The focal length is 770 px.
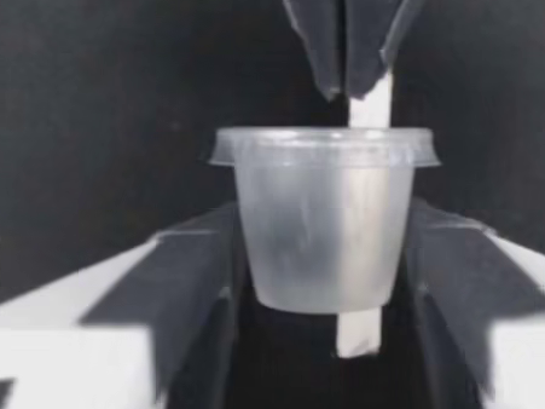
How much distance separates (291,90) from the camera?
0.179 m

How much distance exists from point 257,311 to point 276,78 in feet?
0.178

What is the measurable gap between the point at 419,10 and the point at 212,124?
2.24 inches

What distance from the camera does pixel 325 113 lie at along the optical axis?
0.177m

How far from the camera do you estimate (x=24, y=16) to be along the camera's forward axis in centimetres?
18.6

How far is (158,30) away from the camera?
0.184 m

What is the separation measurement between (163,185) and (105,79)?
29 mm

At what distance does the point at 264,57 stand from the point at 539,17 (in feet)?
0.221

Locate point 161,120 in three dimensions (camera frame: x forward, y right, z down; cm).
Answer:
(17.9, -2.5, -1.9)

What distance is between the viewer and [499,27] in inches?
7.14

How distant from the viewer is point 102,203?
17.5 centimetres

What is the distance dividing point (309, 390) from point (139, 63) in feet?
0.276

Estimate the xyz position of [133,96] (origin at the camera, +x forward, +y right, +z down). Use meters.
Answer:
(0.180, -0.032, -0.025)

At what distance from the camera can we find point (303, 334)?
16.6 centimetres

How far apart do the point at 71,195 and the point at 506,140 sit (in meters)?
0.099

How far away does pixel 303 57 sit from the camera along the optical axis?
18.1 centimetres

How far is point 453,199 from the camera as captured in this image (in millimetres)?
172

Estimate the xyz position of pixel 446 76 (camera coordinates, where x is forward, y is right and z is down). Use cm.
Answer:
(17.9, 4.1, -3.0)
